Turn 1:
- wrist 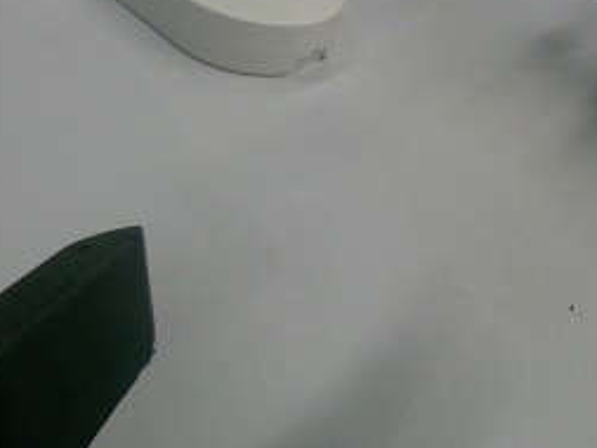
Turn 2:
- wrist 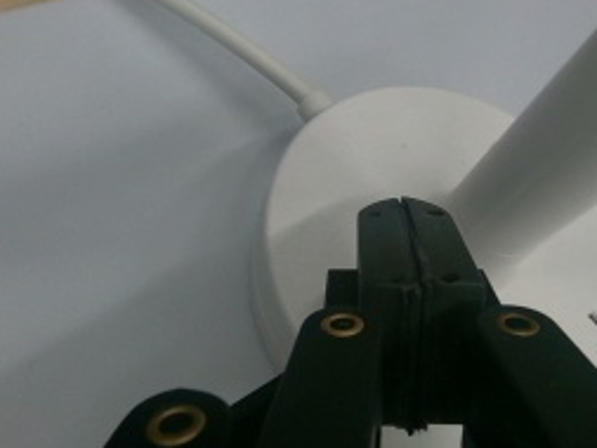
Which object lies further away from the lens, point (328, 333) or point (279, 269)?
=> Point (279, 269), by depth.
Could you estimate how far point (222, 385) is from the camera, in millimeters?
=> Somewhere near 129 mm.
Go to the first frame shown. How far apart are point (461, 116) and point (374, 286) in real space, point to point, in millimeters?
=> My estimate is 136 mm.
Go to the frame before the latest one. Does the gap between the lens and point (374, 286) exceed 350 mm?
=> no
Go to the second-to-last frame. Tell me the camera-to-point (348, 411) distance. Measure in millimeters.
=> 164 mm from the camera.
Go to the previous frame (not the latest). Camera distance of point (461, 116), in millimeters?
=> Roughly 282 mm from the viewpoint.
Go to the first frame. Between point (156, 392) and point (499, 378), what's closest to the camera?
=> The nearer one is point (156, 392).
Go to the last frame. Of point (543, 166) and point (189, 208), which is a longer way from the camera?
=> That's point (189, 208).
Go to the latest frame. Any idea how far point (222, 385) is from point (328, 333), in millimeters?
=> 69 mm
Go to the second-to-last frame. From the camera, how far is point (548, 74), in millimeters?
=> Its depth is about 338 mm.
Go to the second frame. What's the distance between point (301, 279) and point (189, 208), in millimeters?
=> About 50 mm.
